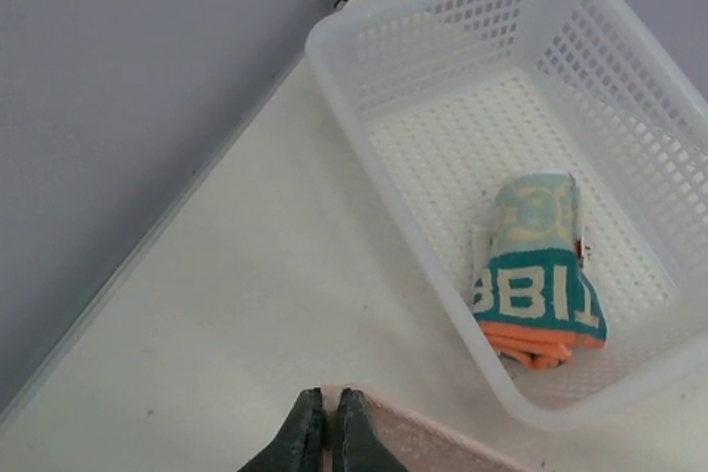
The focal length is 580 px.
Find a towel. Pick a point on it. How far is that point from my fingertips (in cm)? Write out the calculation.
Where the fingertips would meet: pixel (336, 398), depth ≈ 14.8 cm
Towel: pixel (535, 305), depth ≈ 41.8 cm
Forward = object depth − fingertip depth = 41.8 − 14.8 = 27.0 cm
Right of the fingertips ≈ 12.8 cm
Down from the fingertips ≈ -2.3 cm
Distance = √(forward² + right² + down²) = √(27.0² + 12.8² + (-2.3)²) = 30.0 cm
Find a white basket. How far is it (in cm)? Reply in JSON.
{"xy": [475, 76], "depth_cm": 55.1}
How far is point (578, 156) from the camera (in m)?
0.536
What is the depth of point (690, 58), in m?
0.517
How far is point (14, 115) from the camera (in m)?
0.324
